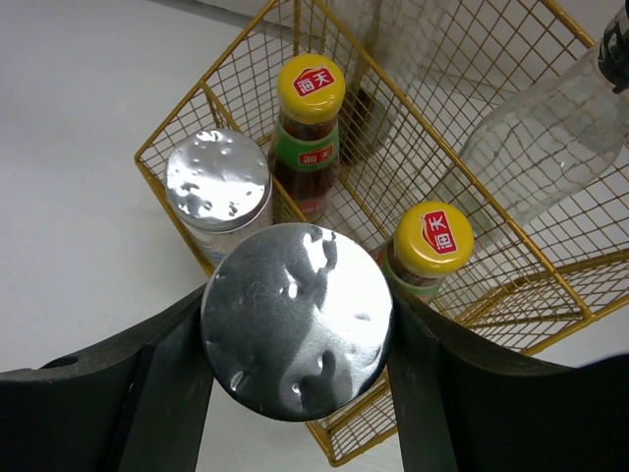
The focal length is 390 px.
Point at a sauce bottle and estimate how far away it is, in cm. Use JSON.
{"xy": [311, 84], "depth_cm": 18.2}
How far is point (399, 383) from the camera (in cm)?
11.9
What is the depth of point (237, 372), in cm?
10.0
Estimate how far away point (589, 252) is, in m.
0.407
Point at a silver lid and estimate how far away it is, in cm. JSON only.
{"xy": [298, 305], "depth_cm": 10.6}
